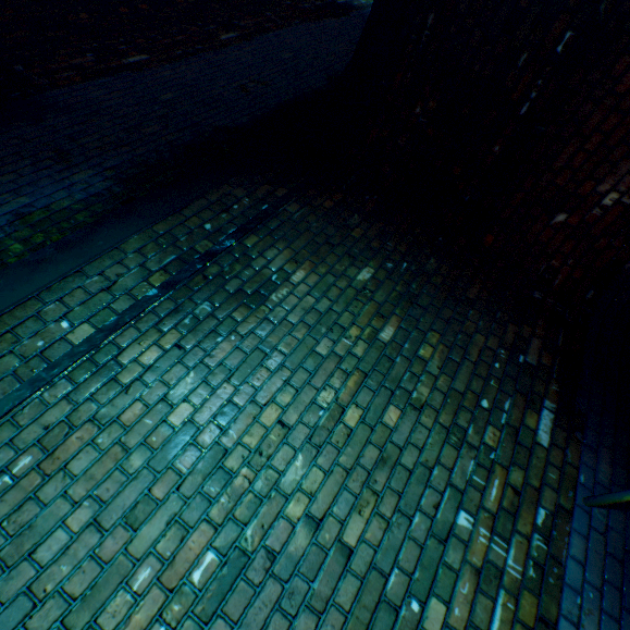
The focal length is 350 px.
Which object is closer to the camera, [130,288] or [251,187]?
[130,288]

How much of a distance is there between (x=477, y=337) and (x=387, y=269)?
2.69ft

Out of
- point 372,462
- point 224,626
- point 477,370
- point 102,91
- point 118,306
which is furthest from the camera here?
point 102,91

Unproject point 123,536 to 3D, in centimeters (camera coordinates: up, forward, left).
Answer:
(-95, 145, 82)

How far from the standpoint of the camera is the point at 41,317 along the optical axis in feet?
6.35

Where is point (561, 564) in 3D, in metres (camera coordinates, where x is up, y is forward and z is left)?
(-1.25, 1.77, -1.24)

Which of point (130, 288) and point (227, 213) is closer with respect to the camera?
point (130, 288)

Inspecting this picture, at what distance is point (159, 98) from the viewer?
3.53m

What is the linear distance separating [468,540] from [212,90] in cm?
457

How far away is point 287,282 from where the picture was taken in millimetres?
2467

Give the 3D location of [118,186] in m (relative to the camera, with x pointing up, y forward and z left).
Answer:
(0.99, 2.68, 1.53)

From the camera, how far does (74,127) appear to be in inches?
117

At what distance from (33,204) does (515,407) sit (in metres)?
3.53

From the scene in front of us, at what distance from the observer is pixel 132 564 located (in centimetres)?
140

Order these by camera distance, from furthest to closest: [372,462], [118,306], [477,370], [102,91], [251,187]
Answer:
1. [102,91]
2. [251,187]
3. [477,370]
4. [118,306]
5. [372,462]

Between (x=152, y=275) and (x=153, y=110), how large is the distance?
213 cm

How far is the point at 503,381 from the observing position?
2.35m

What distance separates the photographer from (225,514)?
157 centimetres

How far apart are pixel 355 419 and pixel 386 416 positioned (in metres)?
0.20

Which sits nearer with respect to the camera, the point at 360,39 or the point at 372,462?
the point at 372,462

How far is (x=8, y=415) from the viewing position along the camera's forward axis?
1.61m

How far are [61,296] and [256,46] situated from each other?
452cm

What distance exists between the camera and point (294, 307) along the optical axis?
2.35 meters
